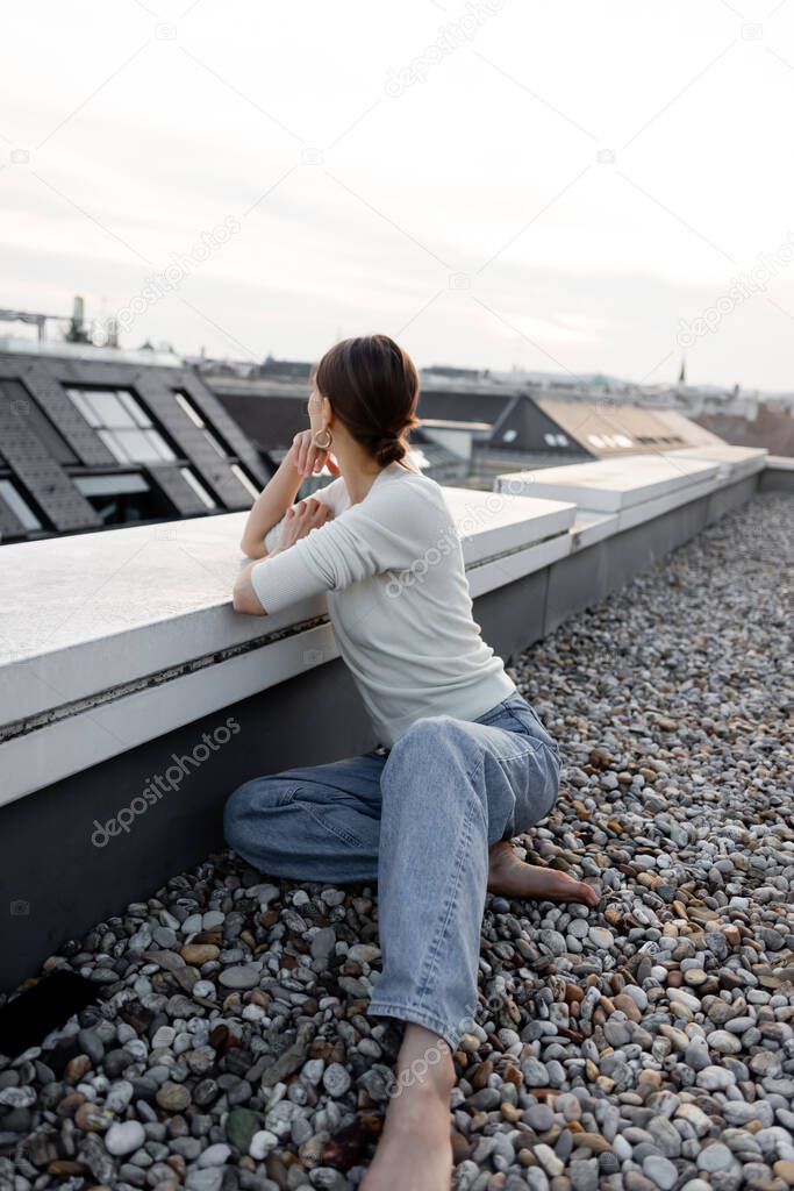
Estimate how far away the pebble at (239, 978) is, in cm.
172.0
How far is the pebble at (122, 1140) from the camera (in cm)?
132.7
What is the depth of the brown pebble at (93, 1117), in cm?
135.8
